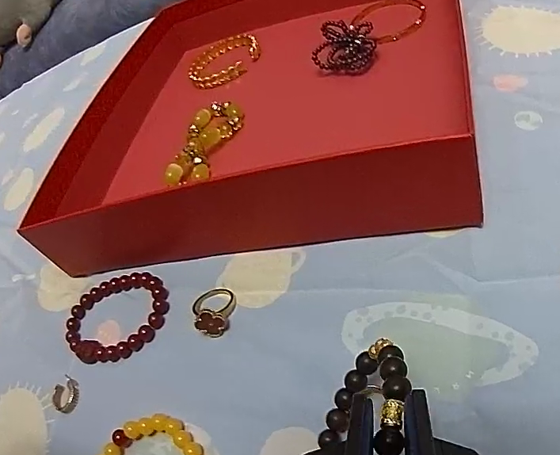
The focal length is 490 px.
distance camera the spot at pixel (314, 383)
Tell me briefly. That's 17.8 cm.
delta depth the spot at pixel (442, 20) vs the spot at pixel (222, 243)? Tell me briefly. The gap is 7.2 cm.
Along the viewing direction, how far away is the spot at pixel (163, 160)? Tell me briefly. That's 31.5 cm.
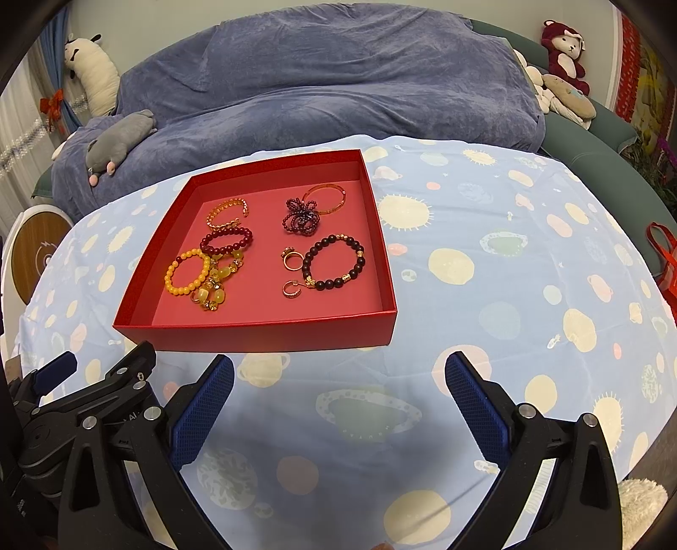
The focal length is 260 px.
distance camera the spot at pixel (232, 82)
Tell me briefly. That's 87.3 cm.
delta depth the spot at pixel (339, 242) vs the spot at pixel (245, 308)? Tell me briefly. The gap is 4.0 cm.
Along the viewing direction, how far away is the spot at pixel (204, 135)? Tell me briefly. That's 72.8 cm.
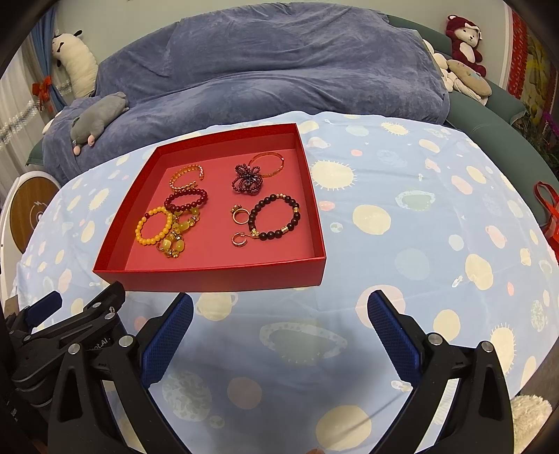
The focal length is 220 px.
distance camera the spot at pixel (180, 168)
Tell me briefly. That's 33.4 cm.
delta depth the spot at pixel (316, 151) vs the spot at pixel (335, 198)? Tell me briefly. The gap is 6.2 cm.
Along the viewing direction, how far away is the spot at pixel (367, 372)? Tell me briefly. That's 14.3 cm.
